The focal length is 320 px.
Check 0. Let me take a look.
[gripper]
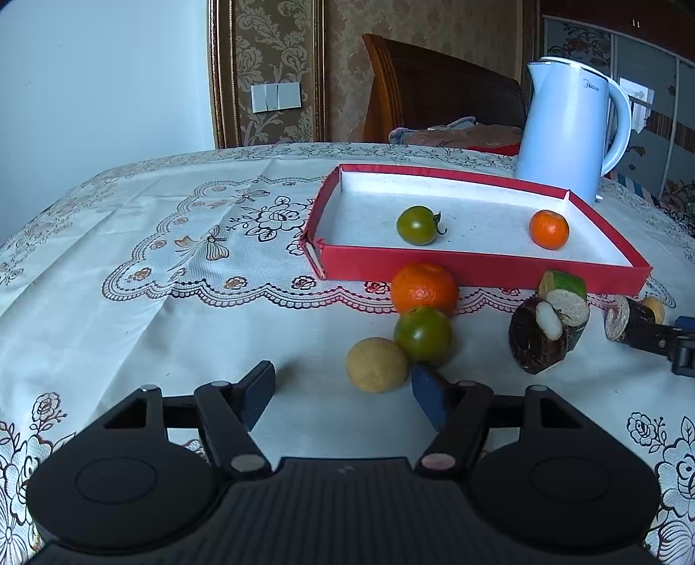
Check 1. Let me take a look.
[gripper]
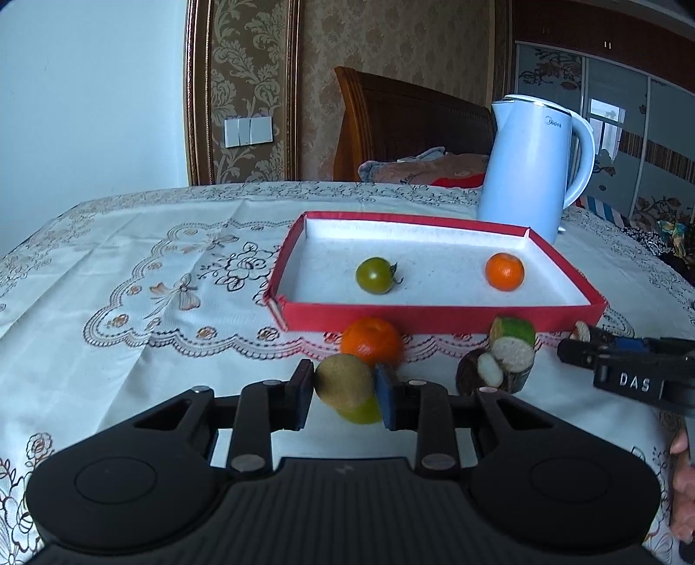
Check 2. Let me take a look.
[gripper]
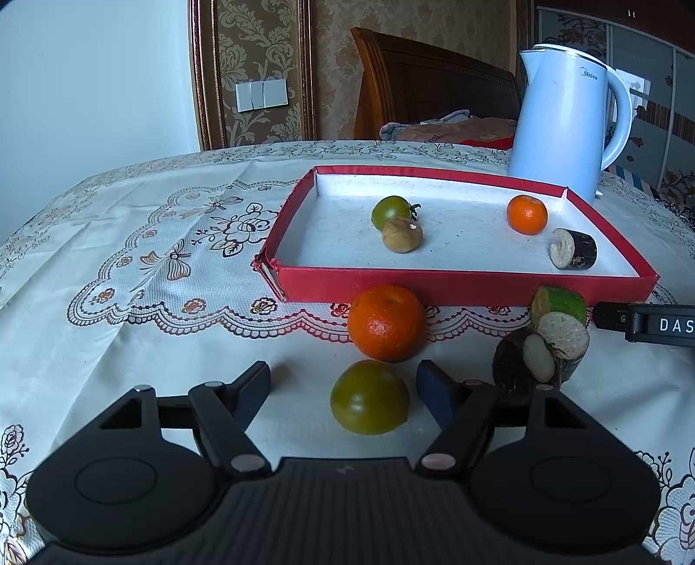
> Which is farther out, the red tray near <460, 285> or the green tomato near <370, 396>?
the red tray
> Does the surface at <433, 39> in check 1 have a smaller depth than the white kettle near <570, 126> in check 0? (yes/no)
no
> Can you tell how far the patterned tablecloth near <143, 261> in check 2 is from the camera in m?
0.266 metres
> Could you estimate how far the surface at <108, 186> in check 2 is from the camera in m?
0.479 metres
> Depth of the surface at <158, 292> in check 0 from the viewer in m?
0.227 metres
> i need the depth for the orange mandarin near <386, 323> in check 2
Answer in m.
0.163 metres
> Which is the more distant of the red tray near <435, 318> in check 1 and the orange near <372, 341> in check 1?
the red tray
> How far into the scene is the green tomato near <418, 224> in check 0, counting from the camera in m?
0.265 metres
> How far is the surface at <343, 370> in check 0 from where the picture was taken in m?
0.176 metres
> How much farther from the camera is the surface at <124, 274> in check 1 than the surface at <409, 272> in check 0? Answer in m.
0.125 metres
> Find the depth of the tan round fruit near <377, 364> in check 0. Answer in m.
0.155 metres
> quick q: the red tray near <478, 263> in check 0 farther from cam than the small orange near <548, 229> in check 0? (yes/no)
no
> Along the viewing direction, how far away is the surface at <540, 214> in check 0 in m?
0.279 metres
